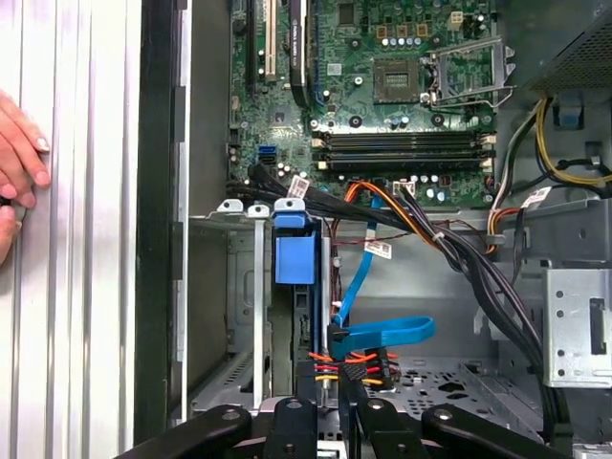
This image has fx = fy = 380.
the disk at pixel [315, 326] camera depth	22.2 cm
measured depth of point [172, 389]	20.8 cm
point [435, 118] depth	35.1 cm
